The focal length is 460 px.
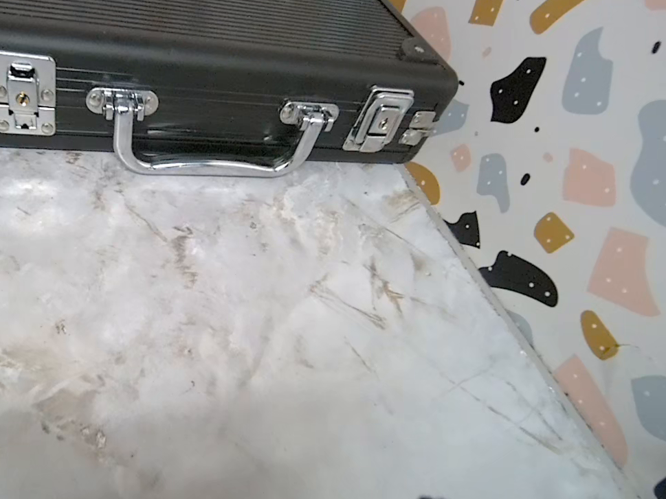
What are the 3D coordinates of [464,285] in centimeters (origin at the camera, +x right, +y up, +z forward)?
(6.8, -1.9, 28.8)

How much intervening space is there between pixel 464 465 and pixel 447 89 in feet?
0.630

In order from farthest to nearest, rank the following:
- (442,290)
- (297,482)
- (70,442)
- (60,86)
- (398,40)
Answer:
(398,40)
(442,290)
(60,86)
(297,482)
(70,442)

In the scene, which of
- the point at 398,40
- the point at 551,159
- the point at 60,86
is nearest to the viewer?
the point at 60,86

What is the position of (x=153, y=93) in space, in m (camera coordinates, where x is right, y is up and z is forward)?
(-0.088, 0.073, 0.217)

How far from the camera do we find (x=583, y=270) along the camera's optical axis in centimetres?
33.0

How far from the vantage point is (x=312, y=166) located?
30.4cm

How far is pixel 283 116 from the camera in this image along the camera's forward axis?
0.260 m

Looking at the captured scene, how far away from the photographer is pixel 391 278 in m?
0.267

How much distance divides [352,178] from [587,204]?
13.4cm

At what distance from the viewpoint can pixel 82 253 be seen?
0.190m

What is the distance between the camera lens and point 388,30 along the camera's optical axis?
0.318m

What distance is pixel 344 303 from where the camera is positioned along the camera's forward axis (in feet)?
0.788

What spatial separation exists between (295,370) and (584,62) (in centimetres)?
24.9

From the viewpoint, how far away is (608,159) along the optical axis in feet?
1.047

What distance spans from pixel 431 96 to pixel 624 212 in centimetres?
11.9

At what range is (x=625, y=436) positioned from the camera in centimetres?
31.3

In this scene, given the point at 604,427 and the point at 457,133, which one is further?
the point at 457,133

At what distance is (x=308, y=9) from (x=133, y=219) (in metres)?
0.170

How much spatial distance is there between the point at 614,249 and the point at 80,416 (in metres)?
0.298

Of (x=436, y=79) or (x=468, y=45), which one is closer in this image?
(x=436, y=79)

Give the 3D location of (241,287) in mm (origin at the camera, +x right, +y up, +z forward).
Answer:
(-44, -17, 218)
